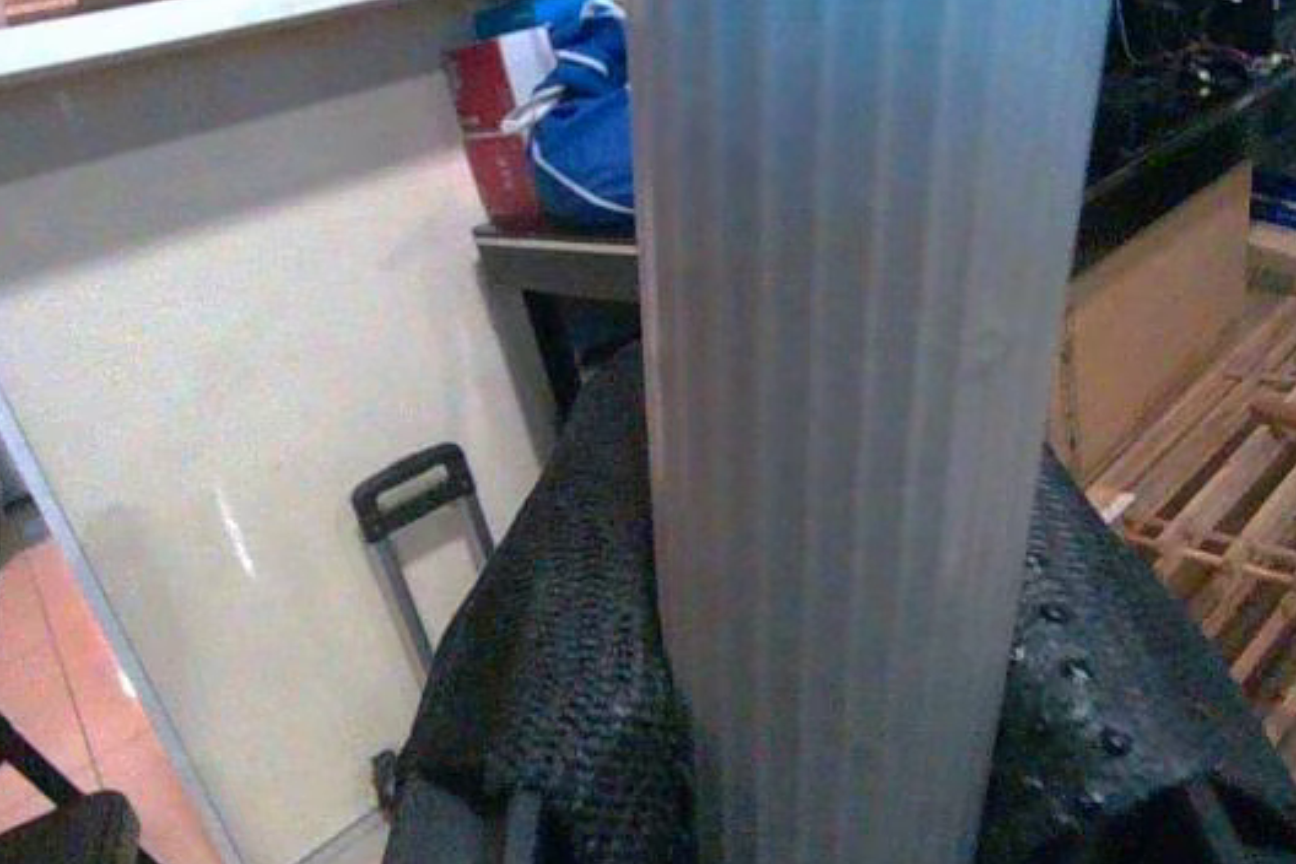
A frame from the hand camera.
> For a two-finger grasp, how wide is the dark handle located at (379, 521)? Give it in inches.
2.9 in.
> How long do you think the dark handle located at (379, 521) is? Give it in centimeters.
14.3 cm.
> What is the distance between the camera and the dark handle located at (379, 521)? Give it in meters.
1.173 m.
